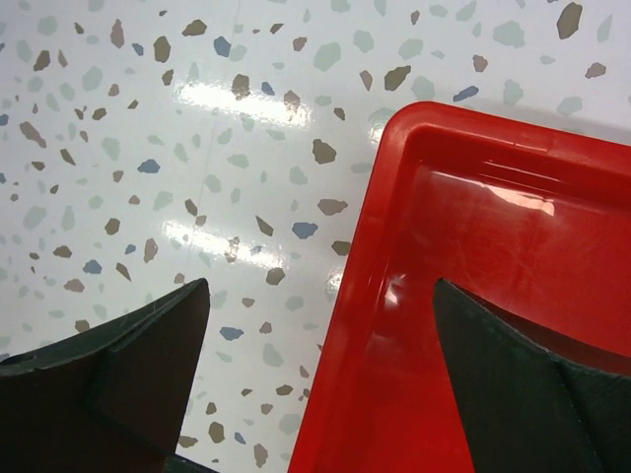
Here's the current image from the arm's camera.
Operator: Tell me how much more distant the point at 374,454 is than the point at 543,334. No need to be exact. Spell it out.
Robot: Twenty centimetres
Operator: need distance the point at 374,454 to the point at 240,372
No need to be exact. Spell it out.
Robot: Twelve centimetres
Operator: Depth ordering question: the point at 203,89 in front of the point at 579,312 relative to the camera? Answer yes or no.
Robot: No
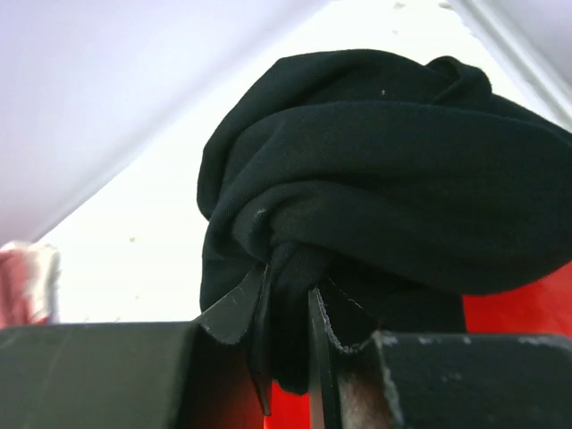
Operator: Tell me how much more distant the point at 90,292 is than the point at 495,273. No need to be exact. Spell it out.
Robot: Fifty-four centimetres
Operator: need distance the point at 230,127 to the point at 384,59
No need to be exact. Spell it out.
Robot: Six centimetres
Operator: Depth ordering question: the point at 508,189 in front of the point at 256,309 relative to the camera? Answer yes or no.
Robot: No
